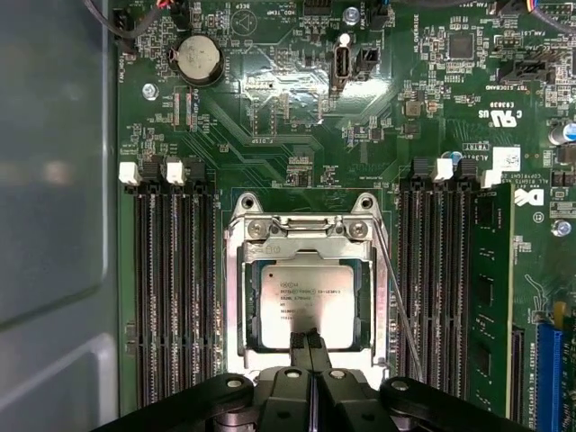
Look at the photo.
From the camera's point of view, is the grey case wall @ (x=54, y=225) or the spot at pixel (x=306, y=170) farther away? the spot at pixel (x=306, y=170)
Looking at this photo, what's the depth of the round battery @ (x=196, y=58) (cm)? 16.1 cm
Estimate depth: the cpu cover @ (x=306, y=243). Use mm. 162 mm
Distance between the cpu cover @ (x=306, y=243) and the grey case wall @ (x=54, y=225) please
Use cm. 9.9 cm
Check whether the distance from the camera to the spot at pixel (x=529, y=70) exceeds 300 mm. nope
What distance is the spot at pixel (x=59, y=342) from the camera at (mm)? 131 mm
